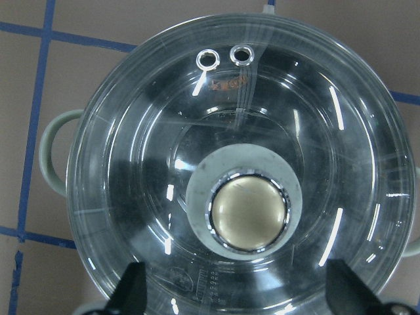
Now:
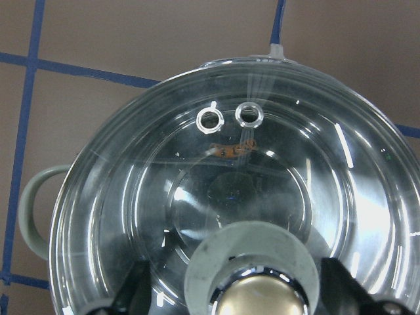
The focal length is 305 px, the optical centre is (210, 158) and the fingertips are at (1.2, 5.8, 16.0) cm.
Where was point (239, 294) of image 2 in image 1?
[231, 192]
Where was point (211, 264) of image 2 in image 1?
[209, 180]
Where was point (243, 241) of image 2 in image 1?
[235, 159]
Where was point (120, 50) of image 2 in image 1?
[128, 22]
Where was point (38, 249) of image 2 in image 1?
[56, 186]
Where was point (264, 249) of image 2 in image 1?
[254, 164]
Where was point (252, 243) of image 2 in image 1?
[243, 160]
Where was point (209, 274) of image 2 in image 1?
[206, 189]
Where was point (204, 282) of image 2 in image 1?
[202, 196]
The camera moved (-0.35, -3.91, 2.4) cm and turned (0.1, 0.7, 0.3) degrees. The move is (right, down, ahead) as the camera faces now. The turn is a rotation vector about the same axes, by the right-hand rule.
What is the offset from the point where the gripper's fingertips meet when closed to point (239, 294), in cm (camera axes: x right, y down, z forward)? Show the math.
Same point in image 1: (231, 192)
Lens distortion: small
Corrected for the turn = (231, 192) rotated by (-0.1, -0.7, -0.3) degrees = (227, 192)
Parallax in y = 192 - 294 = -102 px
Pixels from centre = 192 - 158 = 34 px
Depth = (focal length * move down - pixels from centre * move ahead) / parallax = (305 * (-3.91) - 34 * 2.4) / (-102) = (-1192.55 - 81.6) / (-102) = -1274.15 / (-102) = 12.5 cm
Right of the camera = (x - centre x) * depth / focal length = (239 - 210) * 12.5 / 305 = 1.2 cm
Down from the camera = (y - centre y) * depth / focal length = (294 - 158) * 12.5 / 305 = 5.6 cm
Offset = (right, down, depth) - fingertips = (1.2, 5.6, 12.5) - (1.2, 5.8, 16.0) = (0.0, -0.2, -3.5) cm
Would closing now pinch that exact spot? maybe
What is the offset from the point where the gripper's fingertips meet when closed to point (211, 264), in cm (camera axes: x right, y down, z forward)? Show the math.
Same point in image 1: (209, 180)
Lens distortion: small
Corrected for the turn = (209, 180) rotated by (-0.1, -0.7, -0.3) degrees = (205, 181)
Parallax in y = 181 - 264 = -83 px
Pixels from centre = 181 - 158 = 23 px
Depth = (focal length * move down - pixels from centre * move ahead) / parallax = (305 * (-3.91) - 23 * 2.4) / (-83) = (-1192.55 - 55.2) / (-83) = -1247.75 / (-83) = 15.0 cm
Right of the camera = (x - centre x) * depth / focal length = (211 - 210) * 15.0 / 305 = 0.0 cm
Down from the camera = (y - centre y) * depth / focal length = (264 - 158) * 15.0 / 305 = 5.2 cm
Offset = (right, down, depth) - fingertips = (0.0, 5.2, 15.0) - (1.2, 5.8, 16.0) = (-1.2, -0.6, -1.0) cm
Would closing now pinch that exact spot? yes
